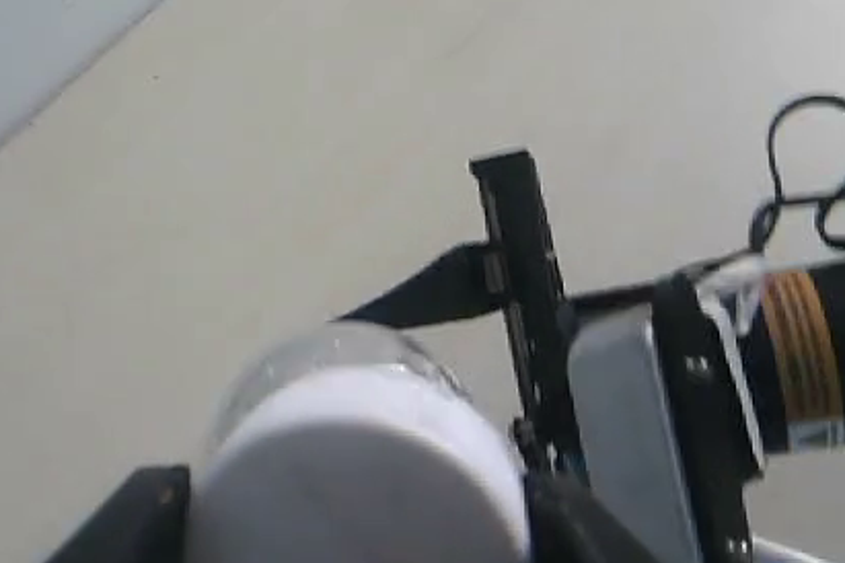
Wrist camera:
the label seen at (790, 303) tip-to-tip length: 51 mm
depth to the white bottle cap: 101 mm
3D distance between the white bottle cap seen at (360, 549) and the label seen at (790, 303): 223 mm
